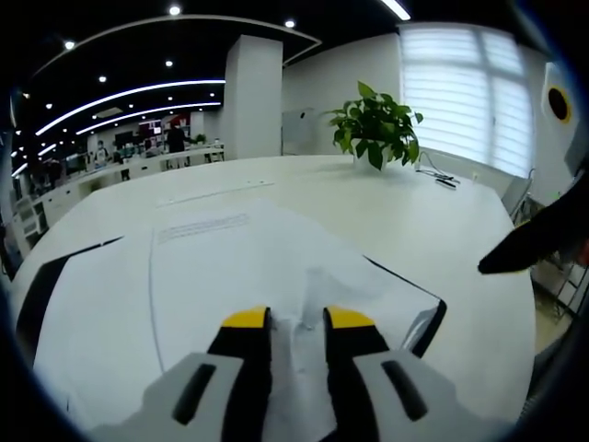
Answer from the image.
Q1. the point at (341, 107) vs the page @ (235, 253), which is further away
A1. the point at (341, 107)

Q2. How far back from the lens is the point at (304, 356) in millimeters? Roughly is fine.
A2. 89mm

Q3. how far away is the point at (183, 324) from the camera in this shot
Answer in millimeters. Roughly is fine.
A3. 98mm

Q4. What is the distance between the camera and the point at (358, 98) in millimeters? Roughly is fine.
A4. 2252mm

